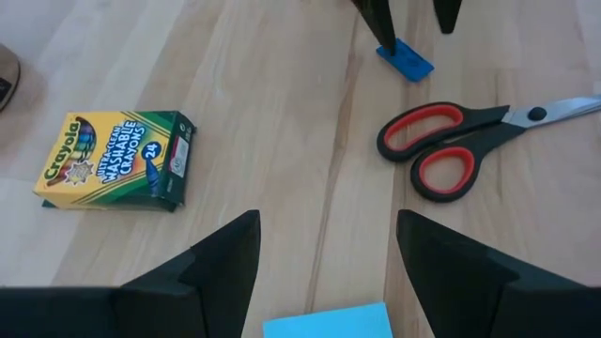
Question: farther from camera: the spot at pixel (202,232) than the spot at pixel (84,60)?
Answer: Nope

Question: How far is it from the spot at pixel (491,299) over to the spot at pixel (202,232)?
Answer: 19.6 centimetres

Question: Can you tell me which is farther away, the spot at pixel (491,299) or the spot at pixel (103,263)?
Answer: The spot at pixel (103,263)

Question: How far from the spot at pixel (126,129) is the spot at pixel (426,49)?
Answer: 25.6 centimetres

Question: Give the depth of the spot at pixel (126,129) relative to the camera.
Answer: 23.6 centimetres

